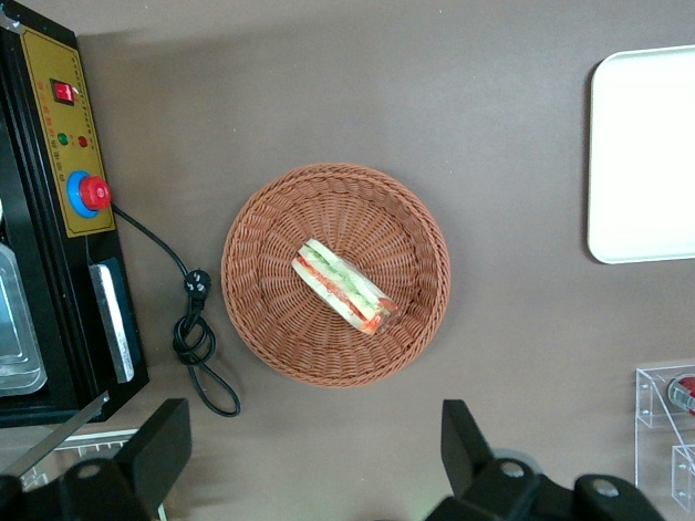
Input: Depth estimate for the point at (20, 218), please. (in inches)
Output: It's 18.3 in away.
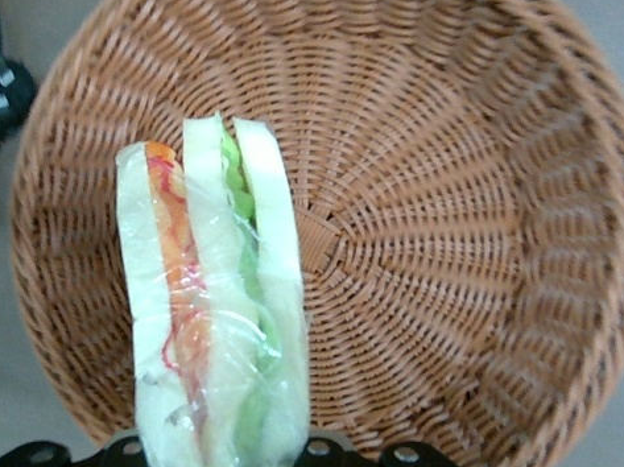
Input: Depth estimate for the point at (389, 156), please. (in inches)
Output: It's 10.3 in away.
